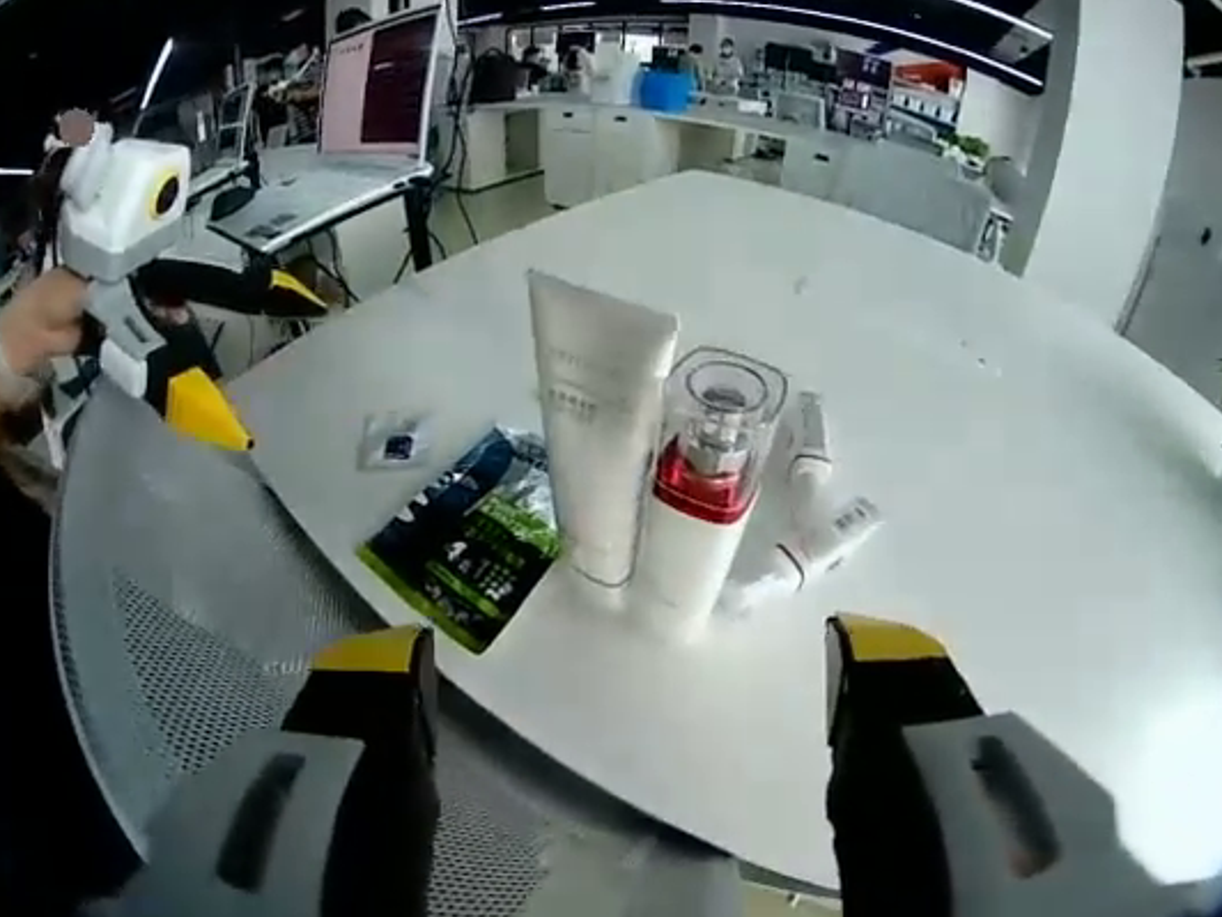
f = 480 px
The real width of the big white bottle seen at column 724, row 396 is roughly 38 mm.
